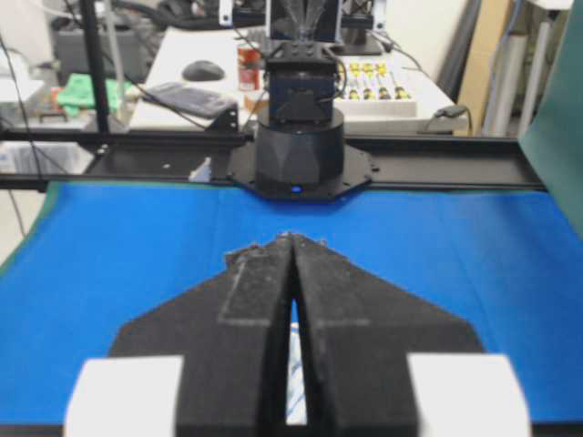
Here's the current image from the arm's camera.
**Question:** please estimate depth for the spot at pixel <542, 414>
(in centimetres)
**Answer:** About 45.4 centimetres.

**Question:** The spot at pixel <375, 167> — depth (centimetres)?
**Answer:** About 75.6 centimetres.

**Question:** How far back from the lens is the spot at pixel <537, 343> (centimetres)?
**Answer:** About 52.1 centimetres.

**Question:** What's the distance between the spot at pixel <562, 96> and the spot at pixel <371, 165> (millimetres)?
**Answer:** About 239 millimetres.

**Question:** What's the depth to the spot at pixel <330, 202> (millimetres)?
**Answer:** About 699 millimetres.

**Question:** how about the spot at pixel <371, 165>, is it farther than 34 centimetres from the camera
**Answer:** Yes.

